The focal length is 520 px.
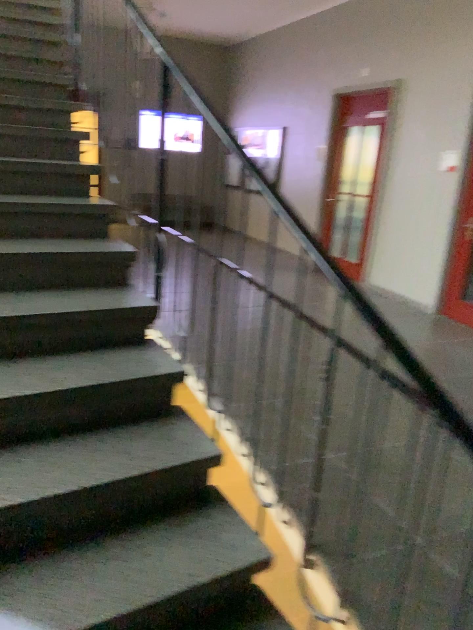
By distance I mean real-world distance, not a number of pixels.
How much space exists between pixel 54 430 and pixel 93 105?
2050 mm

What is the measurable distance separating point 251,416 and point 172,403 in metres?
1.25

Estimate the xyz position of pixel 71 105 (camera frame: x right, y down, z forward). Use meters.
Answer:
(-0.95, -1.18, 3.03)

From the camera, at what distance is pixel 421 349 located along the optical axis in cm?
439

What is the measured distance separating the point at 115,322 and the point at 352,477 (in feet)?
4.72

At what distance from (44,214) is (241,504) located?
1.53 metres

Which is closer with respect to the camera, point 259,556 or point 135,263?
point 259,556

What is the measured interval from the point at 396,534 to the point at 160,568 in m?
1.21

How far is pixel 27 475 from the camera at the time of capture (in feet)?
4.72

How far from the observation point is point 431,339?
14.8 feet

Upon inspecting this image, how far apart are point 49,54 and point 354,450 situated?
3.10 metres

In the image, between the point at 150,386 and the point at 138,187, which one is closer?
the point at 150,386

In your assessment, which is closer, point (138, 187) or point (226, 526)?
point (226, 526)

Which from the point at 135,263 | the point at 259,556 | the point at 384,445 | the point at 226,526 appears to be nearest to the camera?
the point at 259,556

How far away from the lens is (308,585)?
1997 millimetres

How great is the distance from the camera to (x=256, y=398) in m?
3.19

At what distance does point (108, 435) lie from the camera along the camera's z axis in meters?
1.70

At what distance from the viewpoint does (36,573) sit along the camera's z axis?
4.33 feet

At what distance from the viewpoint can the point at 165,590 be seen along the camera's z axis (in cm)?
129

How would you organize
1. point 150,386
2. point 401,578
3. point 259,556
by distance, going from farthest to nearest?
point 401,578 > point 150,386 > point 259,556

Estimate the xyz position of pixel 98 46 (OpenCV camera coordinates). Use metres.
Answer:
(-0.78, -1.48, 2.96)

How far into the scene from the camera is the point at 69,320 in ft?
6.31

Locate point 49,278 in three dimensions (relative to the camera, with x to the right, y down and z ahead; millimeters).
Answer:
(-749, -121, 2096)
